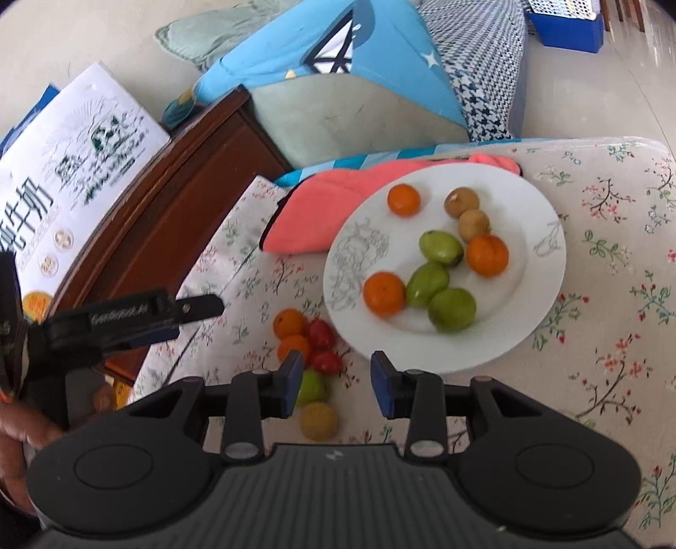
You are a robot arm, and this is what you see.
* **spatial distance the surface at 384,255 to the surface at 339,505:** 248 mm
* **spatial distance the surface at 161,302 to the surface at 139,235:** 267 mm
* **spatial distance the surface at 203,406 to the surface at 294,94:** 449 mm
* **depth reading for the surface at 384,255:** 278 mm
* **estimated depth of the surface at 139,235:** 363 mm
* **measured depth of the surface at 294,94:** 401 mm
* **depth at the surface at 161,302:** 164 mm
